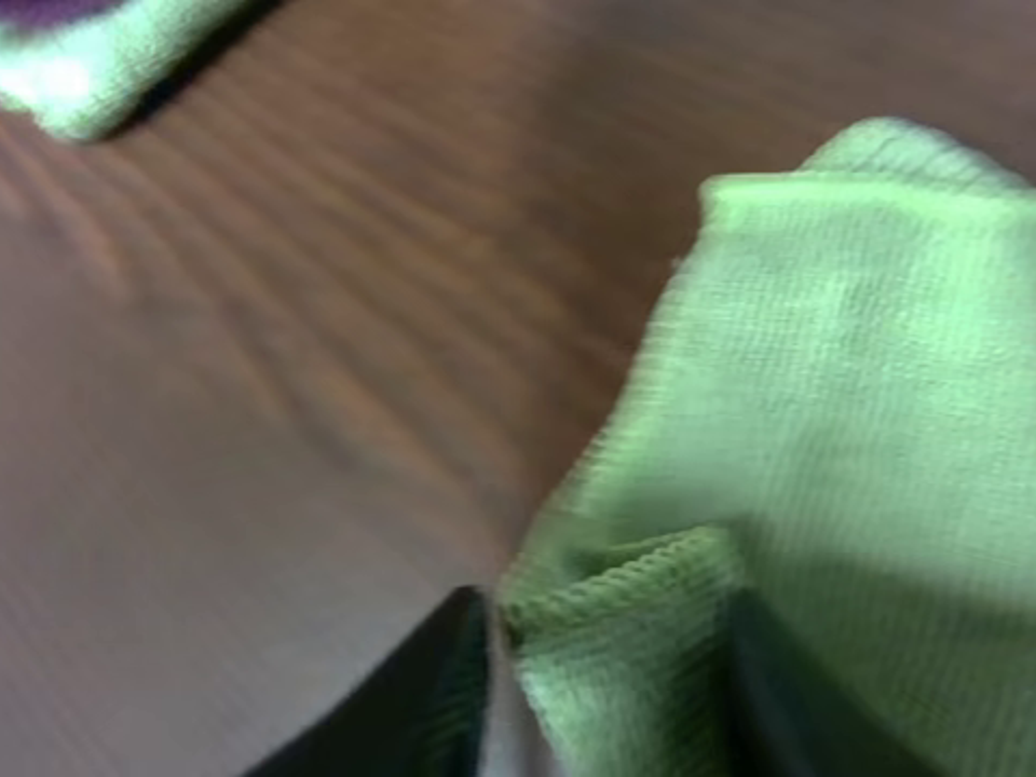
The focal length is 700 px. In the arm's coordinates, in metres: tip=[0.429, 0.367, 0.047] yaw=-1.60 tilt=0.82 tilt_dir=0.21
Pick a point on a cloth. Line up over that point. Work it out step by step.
Cloth: pixel (948, 439)
Spot straight below the gripper: (598, 642)
Error right in the picture: about 0.051 m
Error up in the picture: about 0.029 m
Picture right, in the arm's axes = (cos(yaw), sin(yaw)) = (cos(-1.60), sin(-1.60)) = (-0.029, -1.000)
Picture up, in the arm's axes = (-sin(yaw), cos(yaw)) = (1.000, -0.029)
Move = error right * picture right + error up * picture up = 0.051 * (-0.029, -1.000) + 0.029 * (1.000, -0.029) = (0.028, -0.052) m
Goal = tip + move = (0.429, 0.367) + (0.028, -0.052) = (0.457, 0.315) m
Length of the move = sqrt(0.028^2 + (-0.052)^2) = 0.059 m
Lined up already (within 0.02 m)? 0.059 >= 0.02, so no
